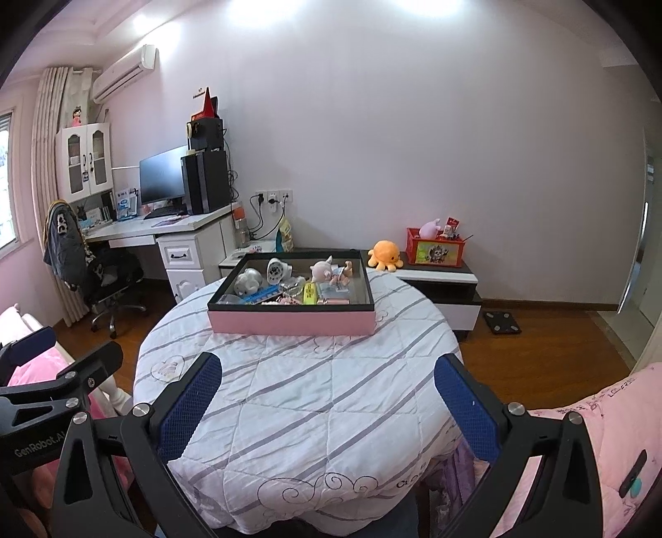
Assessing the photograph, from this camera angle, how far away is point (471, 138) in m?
1.200

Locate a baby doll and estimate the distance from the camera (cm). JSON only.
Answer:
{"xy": [329, 271], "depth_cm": 47.7}

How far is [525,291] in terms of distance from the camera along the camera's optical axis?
1.558m

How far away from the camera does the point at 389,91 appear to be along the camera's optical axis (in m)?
1.164

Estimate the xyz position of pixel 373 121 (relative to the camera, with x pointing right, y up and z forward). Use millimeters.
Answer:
(280, 957, 1269)

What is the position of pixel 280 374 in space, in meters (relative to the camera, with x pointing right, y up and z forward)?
(-0.064, -0.127, 0.338)

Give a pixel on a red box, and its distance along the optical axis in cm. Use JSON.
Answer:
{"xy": [437, 248], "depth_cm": 134.4}

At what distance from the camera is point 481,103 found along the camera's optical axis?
1.074 metres

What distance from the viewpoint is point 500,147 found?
1.178m

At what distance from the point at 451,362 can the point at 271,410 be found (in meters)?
0.254

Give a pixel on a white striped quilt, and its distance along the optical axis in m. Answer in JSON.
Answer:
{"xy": [315, 397], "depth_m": 0.301}

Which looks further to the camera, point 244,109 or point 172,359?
point 244,109

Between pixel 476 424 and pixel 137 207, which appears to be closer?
pixel 476 424

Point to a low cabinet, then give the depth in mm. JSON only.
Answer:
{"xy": [439, 282], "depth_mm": 1251}

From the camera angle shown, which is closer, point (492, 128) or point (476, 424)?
point (476, 424)

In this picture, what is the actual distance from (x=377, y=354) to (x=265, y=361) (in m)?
0.168

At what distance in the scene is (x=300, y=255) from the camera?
0.601m

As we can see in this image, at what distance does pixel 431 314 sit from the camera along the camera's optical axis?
449mm

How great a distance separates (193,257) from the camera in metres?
1.225

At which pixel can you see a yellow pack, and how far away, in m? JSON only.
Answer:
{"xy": [310, 293], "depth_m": 0.503}

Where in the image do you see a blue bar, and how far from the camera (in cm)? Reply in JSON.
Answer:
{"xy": [265, 293], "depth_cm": 51.0}

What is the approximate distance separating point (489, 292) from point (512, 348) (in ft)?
1.671

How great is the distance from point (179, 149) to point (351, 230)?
4.259ft
